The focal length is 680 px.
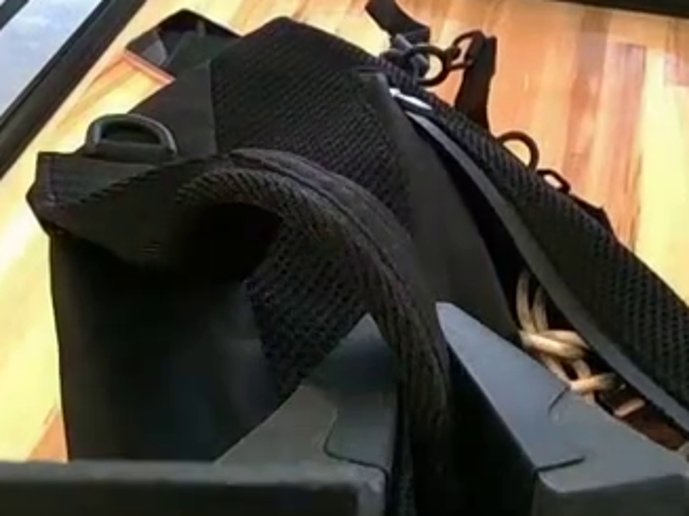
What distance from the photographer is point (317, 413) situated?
7.0cm

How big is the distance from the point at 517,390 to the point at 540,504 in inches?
0.76

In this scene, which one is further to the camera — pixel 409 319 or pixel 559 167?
pixel 559 167

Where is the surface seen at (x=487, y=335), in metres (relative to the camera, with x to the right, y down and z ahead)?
(0.019, 0.010, 0.092)

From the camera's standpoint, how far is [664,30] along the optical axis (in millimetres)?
563

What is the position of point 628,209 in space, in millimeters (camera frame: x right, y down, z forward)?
(192, -33, 457)

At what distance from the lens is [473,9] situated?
1.955 feet

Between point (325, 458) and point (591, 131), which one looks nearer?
point (325, 458)

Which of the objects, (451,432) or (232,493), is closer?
(232,493)

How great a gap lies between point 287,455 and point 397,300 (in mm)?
28

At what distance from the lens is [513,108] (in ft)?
1.710

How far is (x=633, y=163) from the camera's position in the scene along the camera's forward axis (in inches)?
18.92

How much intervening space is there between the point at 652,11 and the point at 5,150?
1.788 feet

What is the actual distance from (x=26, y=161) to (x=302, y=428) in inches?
20.60

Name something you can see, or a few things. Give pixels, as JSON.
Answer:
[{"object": "pale cord", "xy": [557, 344]}]

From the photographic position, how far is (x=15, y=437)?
1.297 feet

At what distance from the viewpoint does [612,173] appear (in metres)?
0.477

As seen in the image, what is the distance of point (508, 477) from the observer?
0.210 ft
